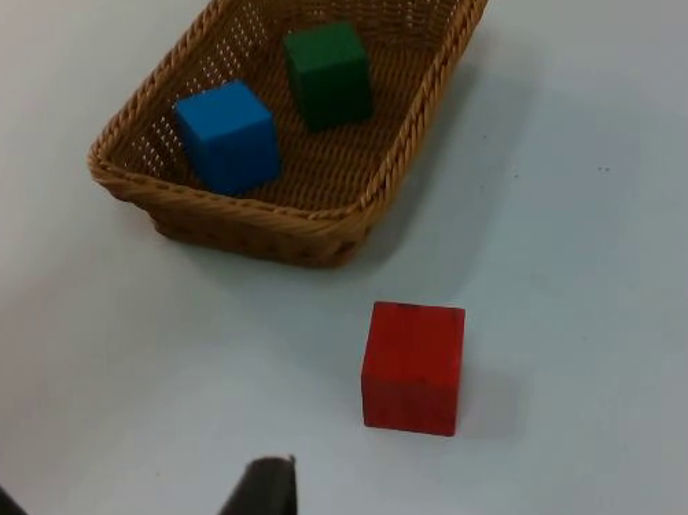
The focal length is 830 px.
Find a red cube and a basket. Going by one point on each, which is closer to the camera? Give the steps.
Red cube: pixel (414, 365), depth ≈ 42.1 cm
Basket: pixel (251, 217), depth ≈ 47.6 cm
Comparison: 42.1 < 47.6
Answer: red cube
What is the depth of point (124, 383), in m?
0.487
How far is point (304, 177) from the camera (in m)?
0.576
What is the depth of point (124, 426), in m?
0.468
